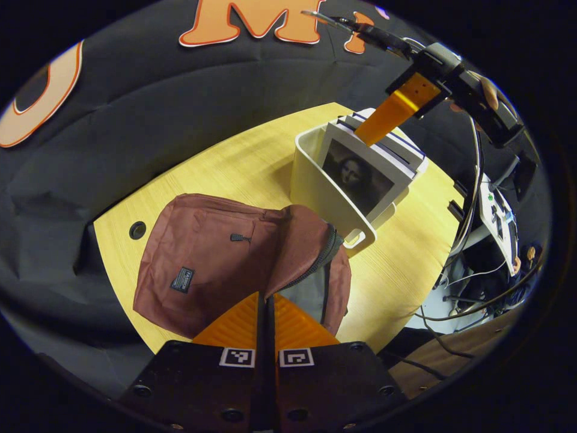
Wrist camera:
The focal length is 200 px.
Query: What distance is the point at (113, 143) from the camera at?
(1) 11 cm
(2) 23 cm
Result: (2)
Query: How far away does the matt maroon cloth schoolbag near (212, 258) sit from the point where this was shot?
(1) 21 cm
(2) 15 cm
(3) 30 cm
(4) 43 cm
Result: (3)
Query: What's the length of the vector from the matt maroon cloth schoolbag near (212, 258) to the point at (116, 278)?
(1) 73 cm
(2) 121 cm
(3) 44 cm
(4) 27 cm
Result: (4)
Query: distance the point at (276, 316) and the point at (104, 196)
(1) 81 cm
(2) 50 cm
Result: (2)
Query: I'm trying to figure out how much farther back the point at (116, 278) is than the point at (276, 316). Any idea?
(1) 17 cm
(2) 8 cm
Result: (1)
